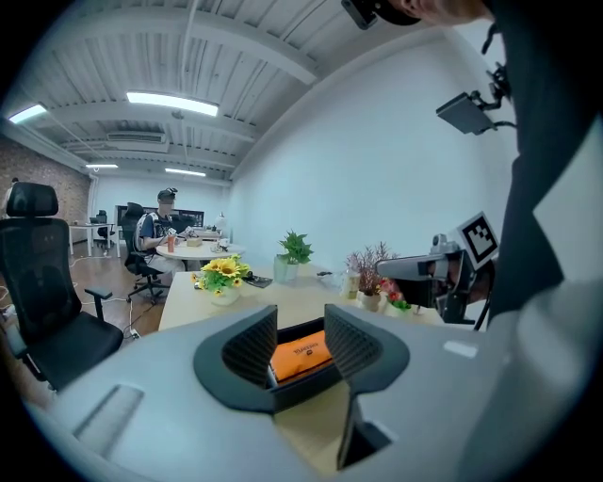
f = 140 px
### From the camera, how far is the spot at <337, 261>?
109 centimetres

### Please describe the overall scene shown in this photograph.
The photograph shows an office interior through a wide fisheye lens, with a gripper in the foreground facing a table that holds several plants and flowers. A person wearing a cap is seated at another table in the background, and a second robotic device bearing a square marker is visible on the right. Bright strip lights hang beneath an exposed, beamed ceiling.

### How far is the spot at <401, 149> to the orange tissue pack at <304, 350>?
108 centimetres

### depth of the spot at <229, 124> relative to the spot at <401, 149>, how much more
143 centimetres

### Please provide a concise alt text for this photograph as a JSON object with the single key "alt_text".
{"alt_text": "Fisheye view from a gripper over a table with potted plants in an office, with a person seated in the background."}

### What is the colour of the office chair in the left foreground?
Black.

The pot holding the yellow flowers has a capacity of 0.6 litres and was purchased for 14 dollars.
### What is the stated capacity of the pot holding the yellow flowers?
The pot has a stated capacity of 0.6 litres.

